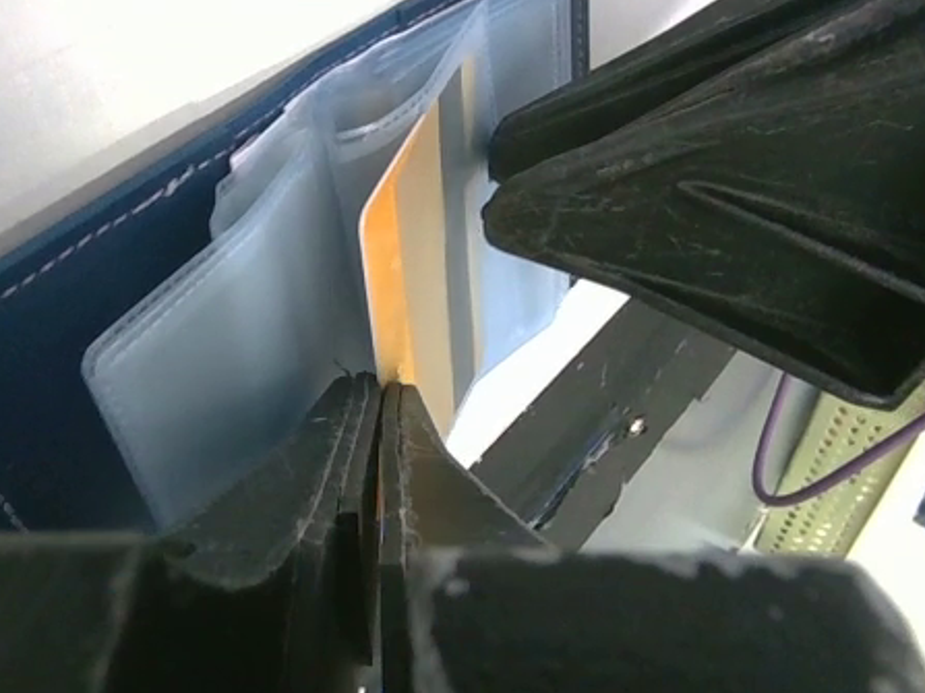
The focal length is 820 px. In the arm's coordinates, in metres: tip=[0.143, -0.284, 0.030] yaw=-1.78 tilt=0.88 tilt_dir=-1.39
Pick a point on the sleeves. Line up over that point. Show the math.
Sleeves: pixel (408, 243)
Spot straight below the gripper: (324, 350)
Gap right in the picture ≈ 0.016 m
Gap up in the picture ≈ 0.020 m
Picture right, in the arm's axes = (cos(yaw), sin(yaw)) = (cos(-1.78), sin(-1.78)) = (-0.208, -0.978)
Picture up, in the arm's axes = (-sin(yaw), cos(yaw)) = (0.978, -0.208)
Move = gap right × picture right + gap up × picture up = 0.016 × (-0.208, -0.978) + 0.020 × (0.978, -0.208) = (0.016, -0.020) m
Goal = tip + move = (0.143, -0.284) + (0.016, -0.020) = (0.159, -0.304) m
Distance to move = √(0.016² + (-0.020)²) = 0.026 m
Lined up before moving (within 0.02 m)? 0.026 ≥ 0.02, so no
